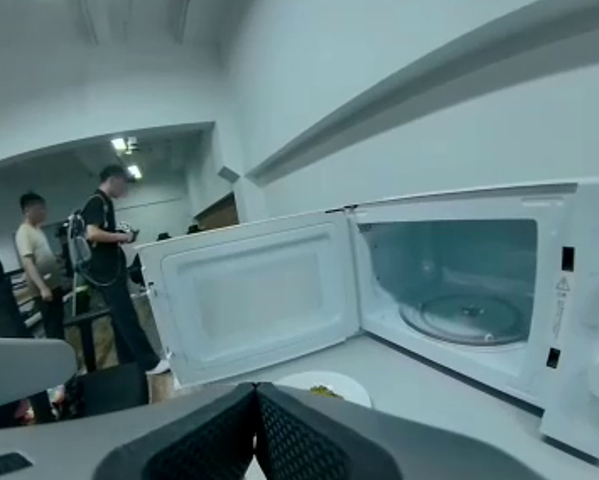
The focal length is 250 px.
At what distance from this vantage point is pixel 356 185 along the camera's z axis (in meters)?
1.48

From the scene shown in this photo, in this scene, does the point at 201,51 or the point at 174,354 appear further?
the point at 201,51

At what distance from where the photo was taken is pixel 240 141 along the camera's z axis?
255.0cm

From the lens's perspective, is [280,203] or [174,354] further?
[280,203]

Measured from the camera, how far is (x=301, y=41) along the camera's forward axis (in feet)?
4.38

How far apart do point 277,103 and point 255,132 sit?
490 mm

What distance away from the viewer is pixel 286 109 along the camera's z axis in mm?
1668

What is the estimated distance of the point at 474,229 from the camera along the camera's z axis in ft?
1.69

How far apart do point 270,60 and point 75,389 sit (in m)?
2.25

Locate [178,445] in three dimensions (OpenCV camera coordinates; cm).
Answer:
(-3.4, 6.2, 5.7)

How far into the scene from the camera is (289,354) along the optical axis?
42.2 cm

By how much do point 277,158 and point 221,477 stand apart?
2163mm

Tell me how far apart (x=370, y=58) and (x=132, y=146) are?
4.64 m

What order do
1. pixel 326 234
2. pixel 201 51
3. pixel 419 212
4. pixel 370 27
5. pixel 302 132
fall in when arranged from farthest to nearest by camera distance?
pixel 201 51
pixel 302 132
pixel 370 27
pixel 326 234
pixel 419 212

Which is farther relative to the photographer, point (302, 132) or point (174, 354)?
point (302, 132)

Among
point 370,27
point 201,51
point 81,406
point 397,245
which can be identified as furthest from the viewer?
point 201,51

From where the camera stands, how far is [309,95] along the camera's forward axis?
141.5 cm

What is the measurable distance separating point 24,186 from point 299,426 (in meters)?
5.75

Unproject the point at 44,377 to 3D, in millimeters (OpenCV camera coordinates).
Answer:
(-150, 83, 95)

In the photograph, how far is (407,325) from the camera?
0.41 metres

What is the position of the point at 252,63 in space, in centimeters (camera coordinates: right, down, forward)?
(-35.6, -150.2, 191.5)

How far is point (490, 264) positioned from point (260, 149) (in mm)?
1993

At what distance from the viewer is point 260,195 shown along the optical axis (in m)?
2.69
